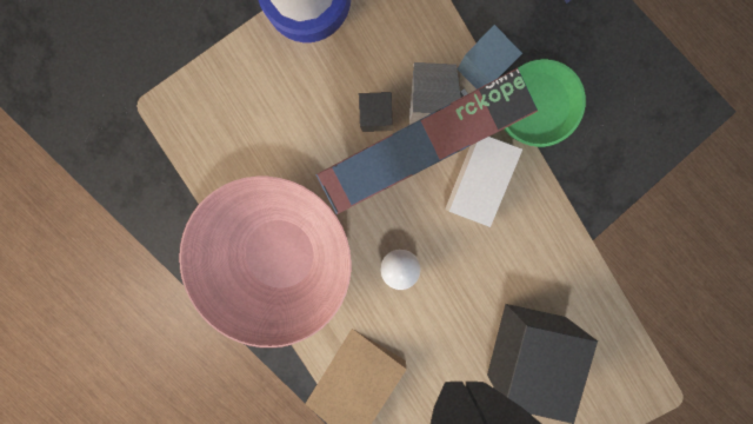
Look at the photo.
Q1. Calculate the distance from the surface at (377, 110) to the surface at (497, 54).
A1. 5 inches.

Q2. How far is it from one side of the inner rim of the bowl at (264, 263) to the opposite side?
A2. 6 inches.

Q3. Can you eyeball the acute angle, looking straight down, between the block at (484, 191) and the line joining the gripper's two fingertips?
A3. 69°.

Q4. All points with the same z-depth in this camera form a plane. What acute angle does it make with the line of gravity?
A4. 85°.

